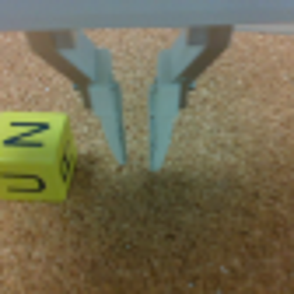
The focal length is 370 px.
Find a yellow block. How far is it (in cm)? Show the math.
Pixel: (36, 152)
Edge pixels: (38, 113), (38, 197)
Size in the image = 197 - 113 = 84 px
Physical size ≈ 4.3 cm
Depth = focal length × physical size / size in the image = 370 × 4.3 / 84 = 18.9 cm
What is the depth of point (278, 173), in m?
0.212
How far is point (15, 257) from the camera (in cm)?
17.9
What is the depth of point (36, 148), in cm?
17.7
